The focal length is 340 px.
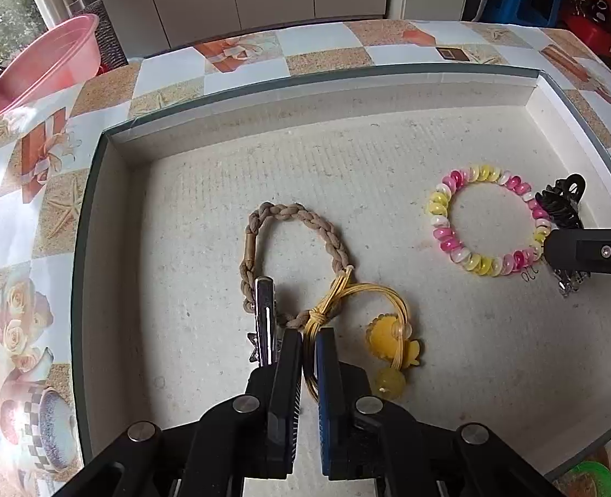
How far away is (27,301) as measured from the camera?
0.150 metres

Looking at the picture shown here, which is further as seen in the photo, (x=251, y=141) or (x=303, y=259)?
(x=251, y=141)

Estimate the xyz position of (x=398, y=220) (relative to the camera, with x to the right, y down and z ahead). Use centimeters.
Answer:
(4.5, -1.4, 15.8)

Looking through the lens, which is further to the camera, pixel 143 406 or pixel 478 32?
pixel 478 32

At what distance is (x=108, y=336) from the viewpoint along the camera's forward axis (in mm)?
132

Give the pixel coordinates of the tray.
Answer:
(598, 151)

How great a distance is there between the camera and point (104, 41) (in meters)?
0.815

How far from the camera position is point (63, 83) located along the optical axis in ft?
1.762

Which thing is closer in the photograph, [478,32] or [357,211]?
[357,211]

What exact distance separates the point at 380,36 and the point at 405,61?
0.043 meters

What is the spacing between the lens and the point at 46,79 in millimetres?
479

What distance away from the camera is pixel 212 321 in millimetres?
143

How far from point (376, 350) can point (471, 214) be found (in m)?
0.086

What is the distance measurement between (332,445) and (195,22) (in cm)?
136.8

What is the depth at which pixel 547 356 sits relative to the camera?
124mm

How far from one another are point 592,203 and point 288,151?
194 mm

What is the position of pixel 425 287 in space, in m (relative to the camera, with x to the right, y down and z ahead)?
(0.053, 0.017, 0.143)

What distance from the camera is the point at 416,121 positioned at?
18.8 centimetres
